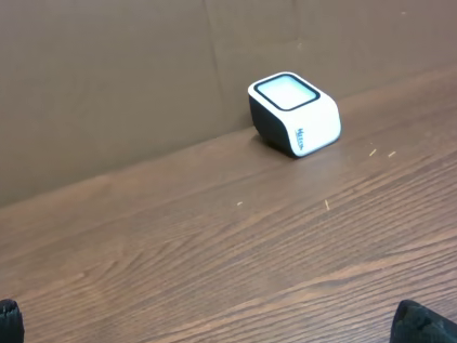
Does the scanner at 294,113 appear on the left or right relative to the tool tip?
Right
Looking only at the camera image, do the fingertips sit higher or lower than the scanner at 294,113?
Lower
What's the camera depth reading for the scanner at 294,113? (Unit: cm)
48.3 centimetres
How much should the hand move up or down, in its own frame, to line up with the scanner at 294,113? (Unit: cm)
3.8 centimetres down
